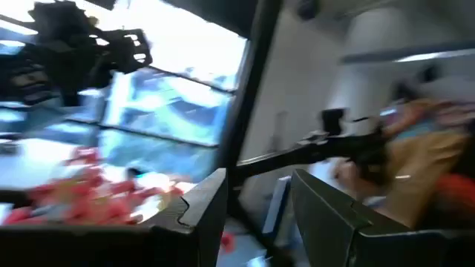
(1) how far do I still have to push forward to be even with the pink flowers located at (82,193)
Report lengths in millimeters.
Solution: 156 millimeters ahead.
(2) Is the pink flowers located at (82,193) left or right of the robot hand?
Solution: Left for the pink flowers located at (82,193).
